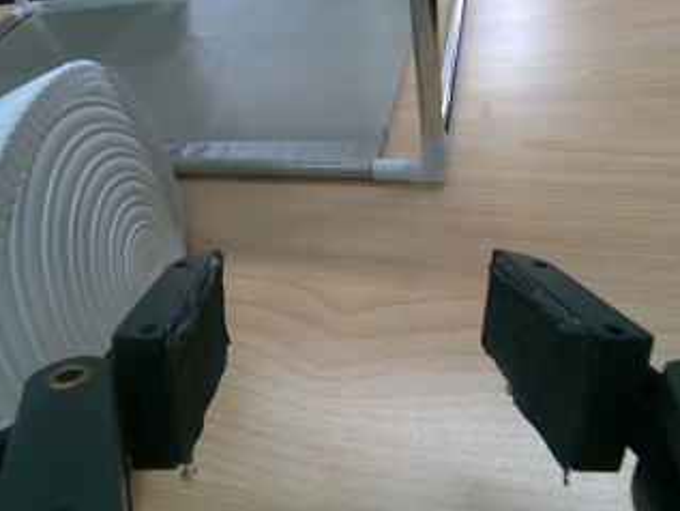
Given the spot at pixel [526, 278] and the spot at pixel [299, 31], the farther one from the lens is the spot at pixel [299, 31].
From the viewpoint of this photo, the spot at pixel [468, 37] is 12.1 in away.
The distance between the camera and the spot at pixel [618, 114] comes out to 9.5 in.
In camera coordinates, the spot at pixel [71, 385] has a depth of 2.4 in.
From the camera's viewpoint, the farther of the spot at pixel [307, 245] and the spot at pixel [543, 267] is the spot at pixel [307, 245].
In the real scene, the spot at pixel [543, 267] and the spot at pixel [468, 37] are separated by 10.3 in, point to point.
